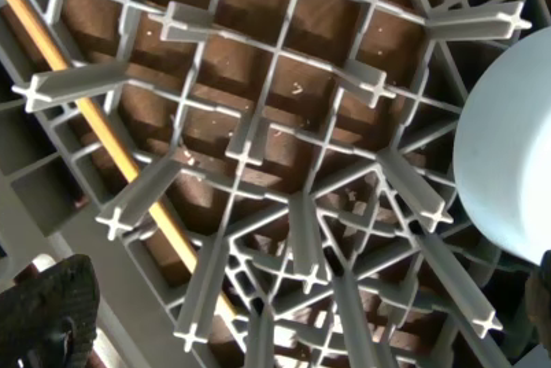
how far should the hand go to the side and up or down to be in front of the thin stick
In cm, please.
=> left by 13.3 centimeters and up by 2.8 centimeters
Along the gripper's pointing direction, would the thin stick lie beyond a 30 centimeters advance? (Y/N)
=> N
